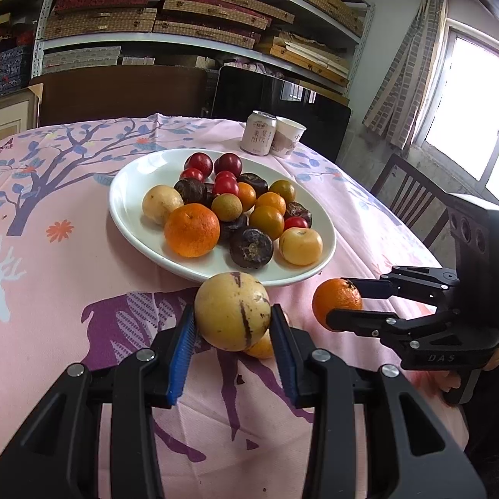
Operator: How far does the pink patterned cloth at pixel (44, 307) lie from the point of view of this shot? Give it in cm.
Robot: 14.0
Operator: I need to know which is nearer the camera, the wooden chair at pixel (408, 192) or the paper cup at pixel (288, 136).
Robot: paper cup
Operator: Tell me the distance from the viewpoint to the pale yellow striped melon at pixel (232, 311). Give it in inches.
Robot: 4.0
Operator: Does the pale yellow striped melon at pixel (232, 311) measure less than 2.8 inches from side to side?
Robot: Yes.
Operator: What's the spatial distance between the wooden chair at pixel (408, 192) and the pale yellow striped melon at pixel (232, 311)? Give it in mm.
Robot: 999
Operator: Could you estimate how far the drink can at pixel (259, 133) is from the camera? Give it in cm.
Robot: 44.0
